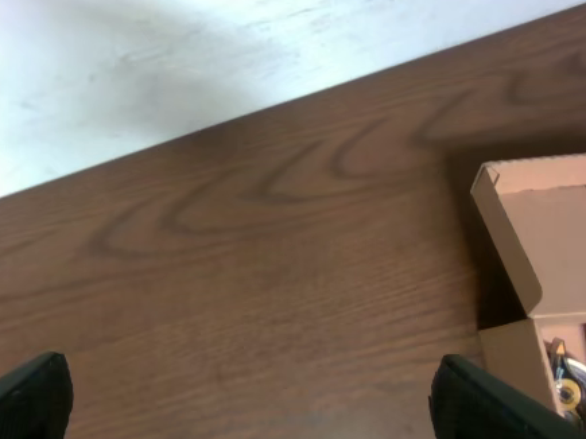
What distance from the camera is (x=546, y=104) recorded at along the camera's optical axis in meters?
0.567

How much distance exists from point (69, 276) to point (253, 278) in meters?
0.208

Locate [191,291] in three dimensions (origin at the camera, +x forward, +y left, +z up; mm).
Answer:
(470, 111, -79)

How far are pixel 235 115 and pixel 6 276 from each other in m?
0.328

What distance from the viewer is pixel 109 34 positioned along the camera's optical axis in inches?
14.05

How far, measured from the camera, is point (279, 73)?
1.643 feet

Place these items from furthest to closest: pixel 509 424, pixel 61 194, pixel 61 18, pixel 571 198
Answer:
pixel 61 194, pixel 571 198, pixel 61 18, pixel 509 424

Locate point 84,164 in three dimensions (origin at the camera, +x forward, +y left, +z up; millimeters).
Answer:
(501, 251, 66)

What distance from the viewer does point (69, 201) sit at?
0.497 metres

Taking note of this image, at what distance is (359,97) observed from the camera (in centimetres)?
56.1

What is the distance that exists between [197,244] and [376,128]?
0.845ft

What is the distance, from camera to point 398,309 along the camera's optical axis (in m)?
0.474

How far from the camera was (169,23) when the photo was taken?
373mm

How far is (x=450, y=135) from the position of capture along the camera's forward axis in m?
0.548

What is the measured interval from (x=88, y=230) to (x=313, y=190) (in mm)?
266

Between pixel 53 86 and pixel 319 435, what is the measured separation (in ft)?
1.368

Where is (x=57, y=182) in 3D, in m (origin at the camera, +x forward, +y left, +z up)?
(0.504, 0.287, 0.045)

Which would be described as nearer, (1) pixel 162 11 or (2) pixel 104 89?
(1) pixel 162 11

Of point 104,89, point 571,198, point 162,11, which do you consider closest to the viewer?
point 162,11

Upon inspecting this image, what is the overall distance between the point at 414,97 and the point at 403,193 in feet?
0.432

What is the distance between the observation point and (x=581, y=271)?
1.357 ft

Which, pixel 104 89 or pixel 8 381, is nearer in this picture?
pixel 8 381

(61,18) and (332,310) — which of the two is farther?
(332,310)
